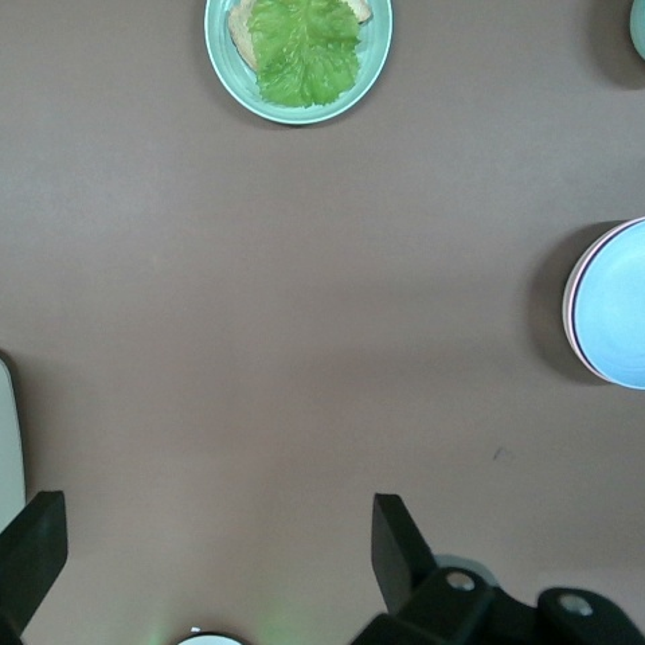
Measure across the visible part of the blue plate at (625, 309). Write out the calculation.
Physical size ≈ 17.6 cm
Edge pixels: (624, 230), (624, 384)
Size in pixels = 384 - 230 = 154 px
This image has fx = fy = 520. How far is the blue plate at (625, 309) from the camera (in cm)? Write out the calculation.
Distance = focal length × physical size / size in pixels = 520 × 17.6 / 154 = 59.4 cm
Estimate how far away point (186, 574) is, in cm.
69.0
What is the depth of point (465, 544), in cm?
68.4
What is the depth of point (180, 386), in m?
0.64
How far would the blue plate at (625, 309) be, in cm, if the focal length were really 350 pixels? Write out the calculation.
Distance = focal length × physical size / size in pixels = 350 × 17.6 / 154 = 40.0 cm
